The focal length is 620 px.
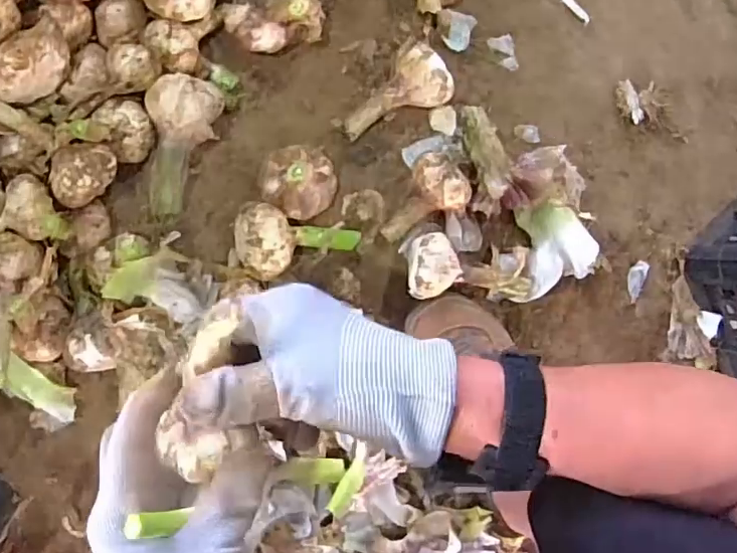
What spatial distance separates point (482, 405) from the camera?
0.270 m

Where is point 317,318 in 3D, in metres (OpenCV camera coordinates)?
(-0.023, 0.019, 0.280)

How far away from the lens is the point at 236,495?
0.838ft

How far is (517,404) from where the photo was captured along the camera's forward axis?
273 millimetres

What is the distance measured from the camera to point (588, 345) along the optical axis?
55.5cm

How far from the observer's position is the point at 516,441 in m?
0.274

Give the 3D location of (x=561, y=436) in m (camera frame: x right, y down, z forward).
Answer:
(0.092, 0.067, 0.270)

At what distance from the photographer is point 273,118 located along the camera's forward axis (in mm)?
489

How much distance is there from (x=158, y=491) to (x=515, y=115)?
43.2 centimetres

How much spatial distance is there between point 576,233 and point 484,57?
6.74 inches

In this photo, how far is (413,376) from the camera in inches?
10.56

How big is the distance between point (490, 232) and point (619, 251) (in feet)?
0.462

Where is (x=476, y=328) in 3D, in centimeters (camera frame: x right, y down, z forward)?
(8.7, 3.8, 49.1)

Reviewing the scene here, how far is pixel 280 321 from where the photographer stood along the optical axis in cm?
28.4

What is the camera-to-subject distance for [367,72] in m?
0.509
